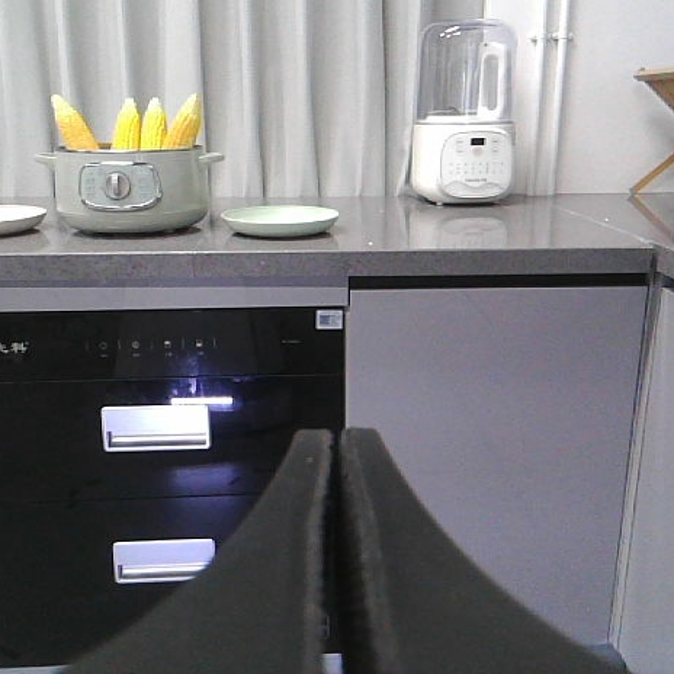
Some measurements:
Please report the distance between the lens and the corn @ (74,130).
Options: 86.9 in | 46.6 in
46.6 in
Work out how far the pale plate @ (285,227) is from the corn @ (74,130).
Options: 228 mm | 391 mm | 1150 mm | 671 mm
391 mm
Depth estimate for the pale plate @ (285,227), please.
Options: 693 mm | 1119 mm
1119 mm
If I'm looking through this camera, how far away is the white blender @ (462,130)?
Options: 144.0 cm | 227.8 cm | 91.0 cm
144.0 cm
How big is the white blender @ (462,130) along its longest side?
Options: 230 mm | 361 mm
361 mm
